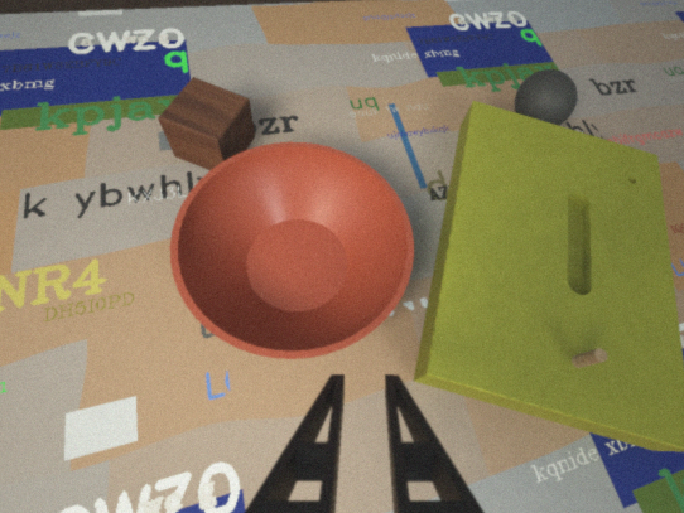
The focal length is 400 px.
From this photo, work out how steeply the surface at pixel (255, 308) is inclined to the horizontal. 45 deg
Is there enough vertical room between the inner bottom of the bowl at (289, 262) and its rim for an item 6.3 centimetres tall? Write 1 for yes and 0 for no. 0
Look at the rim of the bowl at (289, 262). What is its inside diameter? 10.6 centimetres
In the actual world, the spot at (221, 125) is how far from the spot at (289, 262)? 8.1 centimetres
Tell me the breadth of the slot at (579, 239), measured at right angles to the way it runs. 1.3 centimetres
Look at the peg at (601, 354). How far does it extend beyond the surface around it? 1.8 centimetres
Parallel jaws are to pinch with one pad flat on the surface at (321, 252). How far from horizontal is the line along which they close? 90 deg
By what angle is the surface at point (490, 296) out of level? 0 deg
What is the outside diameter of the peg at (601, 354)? 0.6 centimetres
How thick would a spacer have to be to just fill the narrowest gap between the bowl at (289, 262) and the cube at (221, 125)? 1.3 centimetres
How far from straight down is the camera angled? 24 deg
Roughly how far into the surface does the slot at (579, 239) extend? 0.8 centimetres
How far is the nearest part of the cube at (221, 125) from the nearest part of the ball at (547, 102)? 17.7 centimetres
